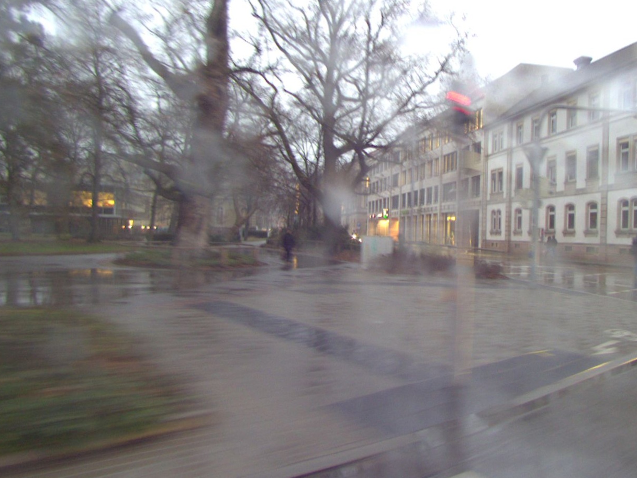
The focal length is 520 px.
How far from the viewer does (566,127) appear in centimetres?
3904

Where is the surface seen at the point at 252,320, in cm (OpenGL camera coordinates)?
(-105, -126, -851)

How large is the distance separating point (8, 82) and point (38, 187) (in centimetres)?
5733

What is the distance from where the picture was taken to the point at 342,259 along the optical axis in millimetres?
28774

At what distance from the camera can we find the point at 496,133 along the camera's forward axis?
49.8 meters

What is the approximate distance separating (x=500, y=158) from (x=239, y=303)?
4380 centimetres

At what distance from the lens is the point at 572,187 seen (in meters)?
37.4

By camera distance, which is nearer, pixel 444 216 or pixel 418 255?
pixel 418 255

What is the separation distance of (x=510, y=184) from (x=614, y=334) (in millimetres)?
41139

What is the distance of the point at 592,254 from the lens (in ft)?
115

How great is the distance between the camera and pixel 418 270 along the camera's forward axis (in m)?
18.4

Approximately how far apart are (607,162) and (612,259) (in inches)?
250

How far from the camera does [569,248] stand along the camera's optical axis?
37.8 m

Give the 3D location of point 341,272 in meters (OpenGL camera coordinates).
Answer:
(0.83, -1.13, -18.24)

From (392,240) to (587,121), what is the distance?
21723mm

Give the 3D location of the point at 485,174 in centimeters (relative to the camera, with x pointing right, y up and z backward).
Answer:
(1711, 638, -5190)

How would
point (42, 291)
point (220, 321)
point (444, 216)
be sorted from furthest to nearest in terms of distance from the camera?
point (444, 216), point (220, 321), point (42, 291)

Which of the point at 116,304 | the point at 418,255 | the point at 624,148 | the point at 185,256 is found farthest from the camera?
the point at 624,148

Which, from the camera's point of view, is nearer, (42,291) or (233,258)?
(42,291)

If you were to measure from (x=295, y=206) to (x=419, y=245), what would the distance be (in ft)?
146

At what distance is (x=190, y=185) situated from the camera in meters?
21.5

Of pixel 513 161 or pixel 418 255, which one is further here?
pixel 513 161

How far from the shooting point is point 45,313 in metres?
6.64
